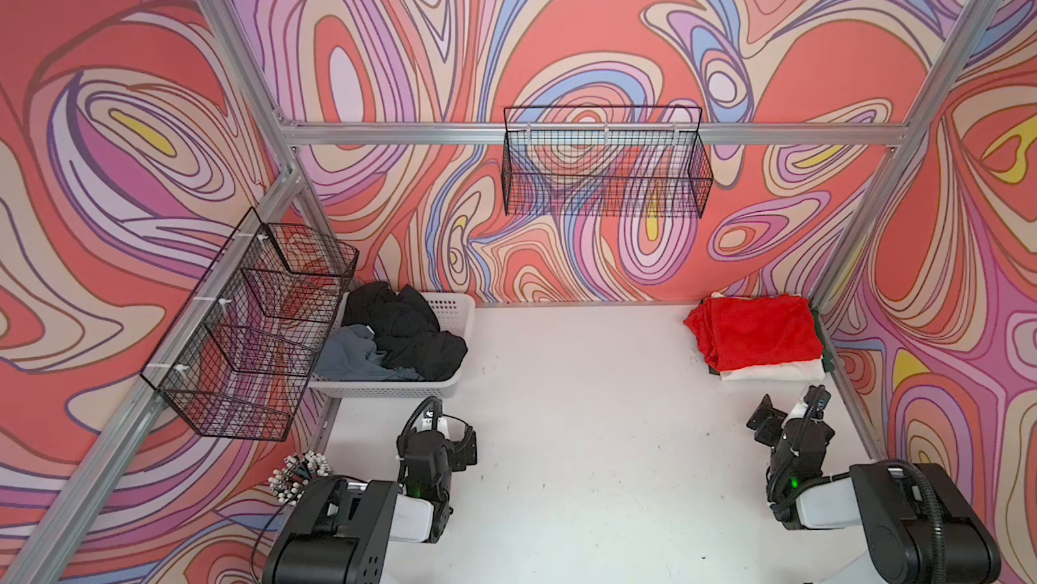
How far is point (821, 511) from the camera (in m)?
0.65
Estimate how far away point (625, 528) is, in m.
0.87
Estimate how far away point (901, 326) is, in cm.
96.2
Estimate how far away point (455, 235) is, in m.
1.13
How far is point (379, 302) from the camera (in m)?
1.07
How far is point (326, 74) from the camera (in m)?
0.86
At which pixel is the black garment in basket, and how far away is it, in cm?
(405, 327), 106.8 cm
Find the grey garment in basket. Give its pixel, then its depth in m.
(350, 353), 1.014 m
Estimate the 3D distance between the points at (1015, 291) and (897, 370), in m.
0.31
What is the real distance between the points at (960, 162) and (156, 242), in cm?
127.2
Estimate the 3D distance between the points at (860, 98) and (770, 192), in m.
0.22
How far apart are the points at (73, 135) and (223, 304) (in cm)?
25.2
